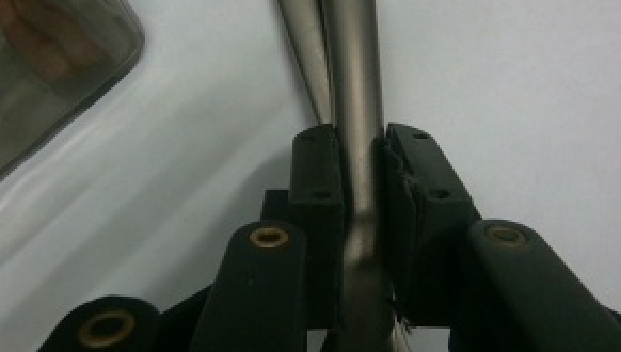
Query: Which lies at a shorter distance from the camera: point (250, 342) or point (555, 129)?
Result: point (250, 342)
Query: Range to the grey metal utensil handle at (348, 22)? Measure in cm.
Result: about 9.9 centimetres
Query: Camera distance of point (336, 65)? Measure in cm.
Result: about 9.8 centimetres
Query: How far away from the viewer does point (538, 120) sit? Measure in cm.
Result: about 11.8 centimetres
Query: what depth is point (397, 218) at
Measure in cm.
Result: about 8.4 centimetres
